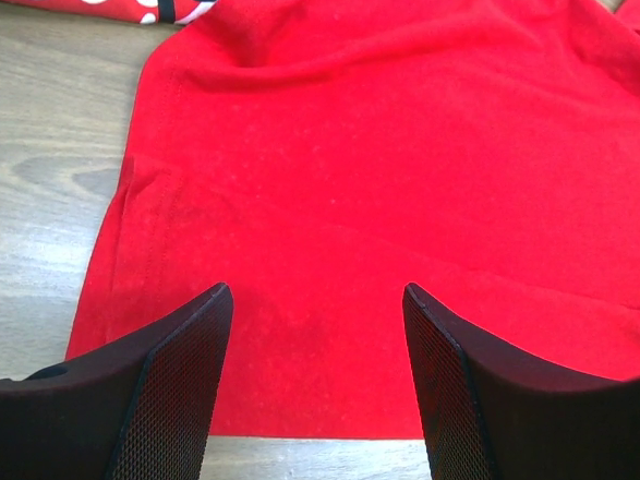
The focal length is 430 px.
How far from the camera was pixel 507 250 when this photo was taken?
286mm

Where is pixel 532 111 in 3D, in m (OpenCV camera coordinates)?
(0.158, -0.095, 0.309)

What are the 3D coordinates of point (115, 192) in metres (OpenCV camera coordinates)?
(-0.099, -0.023, 0.208)

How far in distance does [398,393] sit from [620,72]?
31.7cm

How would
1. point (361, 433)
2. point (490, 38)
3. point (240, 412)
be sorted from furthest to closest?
point (490, 38) > point (361, 433) > point (240, 412)

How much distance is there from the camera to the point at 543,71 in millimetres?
317

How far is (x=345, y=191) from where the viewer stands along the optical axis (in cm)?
24.9

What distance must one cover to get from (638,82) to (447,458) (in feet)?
1.274

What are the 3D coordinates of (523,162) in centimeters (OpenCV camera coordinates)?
(14.7, -5.6, 30.1)

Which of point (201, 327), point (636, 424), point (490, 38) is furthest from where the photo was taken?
point (490, 38)

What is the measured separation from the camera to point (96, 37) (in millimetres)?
213

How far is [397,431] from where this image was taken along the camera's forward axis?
242 mm

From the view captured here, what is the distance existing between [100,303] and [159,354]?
12.8 cm

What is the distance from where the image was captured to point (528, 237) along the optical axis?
0.966 feet

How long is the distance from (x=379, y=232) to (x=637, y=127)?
0.889ft

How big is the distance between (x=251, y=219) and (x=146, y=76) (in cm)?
8.7

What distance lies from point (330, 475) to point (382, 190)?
162mm

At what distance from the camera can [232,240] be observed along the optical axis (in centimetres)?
22.3

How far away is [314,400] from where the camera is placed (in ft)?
0.748

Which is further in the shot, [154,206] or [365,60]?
[365,60]

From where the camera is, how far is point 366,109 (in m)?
0.260

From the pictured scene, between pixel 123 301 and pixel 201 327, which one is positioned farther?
pixel 123 301

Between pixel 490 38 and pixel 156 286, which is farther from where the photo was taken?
pixel 490 38
